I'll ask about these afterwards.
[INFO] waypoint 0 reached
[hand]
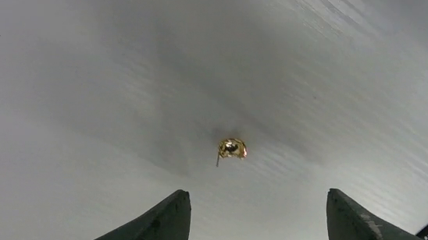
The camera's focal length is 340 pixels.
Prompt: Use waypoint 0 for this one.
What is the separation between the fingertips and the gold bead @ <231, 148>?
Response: 2.5 centimeters.

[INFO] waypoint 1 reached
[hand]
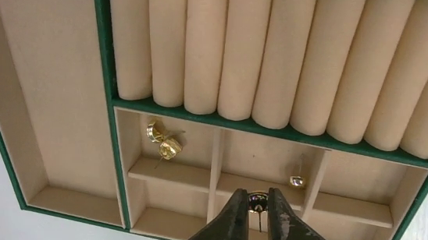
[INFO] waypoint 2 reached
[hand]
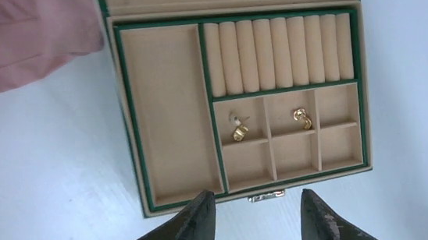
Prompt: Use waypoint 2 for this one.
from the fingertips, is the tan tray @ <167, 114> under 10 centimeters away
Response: No.

